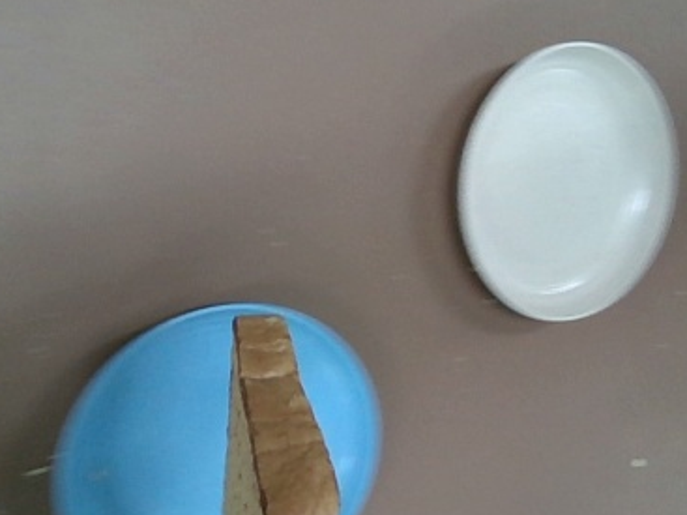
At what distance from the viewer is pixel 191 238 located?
16.92 inches

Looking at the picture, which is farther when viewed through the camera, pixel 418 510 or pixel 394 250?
pixel 418 510

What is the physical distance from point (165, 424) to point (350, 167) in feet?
0.648

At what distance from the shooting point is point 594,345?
59.6 cm

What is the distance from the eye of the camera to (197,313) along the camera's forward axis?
41.9 centimetres

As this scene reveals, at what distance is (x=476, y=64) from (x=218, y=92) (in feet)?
0.609

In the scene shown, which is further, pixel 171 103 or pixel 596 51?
pixel 596 51

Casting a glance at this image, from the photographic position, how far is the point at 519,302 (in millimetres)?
527

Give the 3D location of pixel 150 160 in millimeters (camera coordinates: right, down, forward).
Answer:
(-109, -55, 413)

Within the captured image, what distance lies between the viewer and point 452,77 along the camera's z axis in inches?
19.62

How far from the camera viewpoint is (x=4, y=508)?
0.399 meters

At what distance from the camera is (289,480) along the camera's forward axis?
156mm

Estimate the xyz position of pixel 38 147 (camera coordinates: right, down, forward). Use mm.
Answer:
(-161, -58, 385)

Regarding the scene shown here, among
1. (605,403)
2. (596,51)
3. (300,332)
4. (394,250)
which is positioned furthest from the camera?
(605,403)

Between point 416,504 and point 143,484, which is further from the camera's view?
point 416,504

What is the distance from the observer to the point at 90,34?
15.38 inches

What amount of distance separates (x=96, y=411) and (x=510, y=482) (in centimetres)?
33.5

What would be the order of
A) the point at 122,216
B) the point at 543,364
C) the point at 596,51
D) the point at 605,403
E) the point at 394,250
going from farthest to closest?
the point at 605,403, the point at 543,364, the point at 596,51, the point at 394,250, the point at 122,216

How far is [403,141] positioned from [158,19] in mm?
172

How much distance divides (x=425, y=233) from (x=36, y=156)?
0.252 meters

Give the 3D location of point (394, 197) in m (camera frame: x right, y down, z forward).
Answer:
(0.034, -0.040, 0.490)

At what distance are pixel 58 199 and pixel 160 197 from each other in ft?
0.180

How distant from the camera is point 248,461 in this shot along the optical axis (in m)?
0.171
